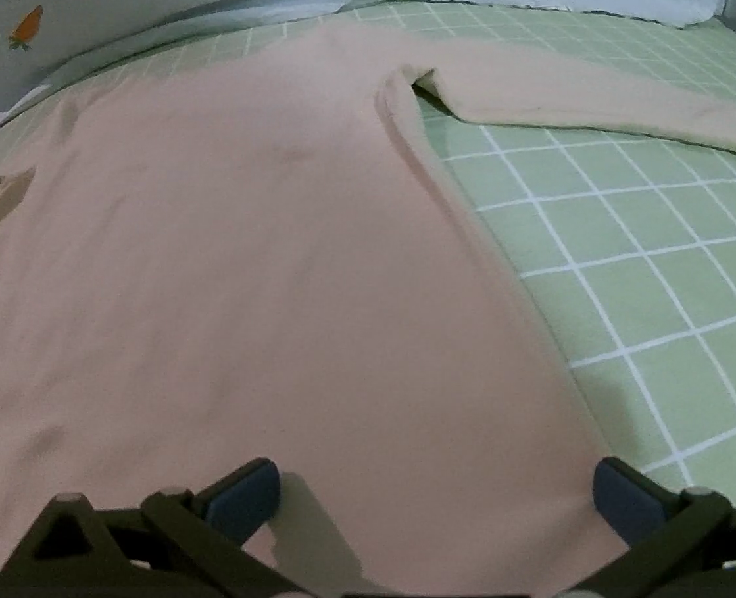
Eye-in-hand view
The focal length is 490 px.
How far off is the point at (64, 247) from whoever took this picture in inches? 9.6
What is the distance between the point at (691, 302) and the point at (529, 530), measured point to point in inches? 4.8
the depth at the point at (449, 575) in inches? 4.7
In this picture, how far from the camera is the point at (193, 393) in inches? 6.7
Depth estimate for the point at (335, 147), please. In inches, please. 10.6
From where this photo was taken, how far away is the point at (691, 302) in inches? 6.8
Depth of the point at (529, 530) from the viewer in inches? 4.9
Could you estimate how far the point at (437, 566) is from the camera in inches? 4.8
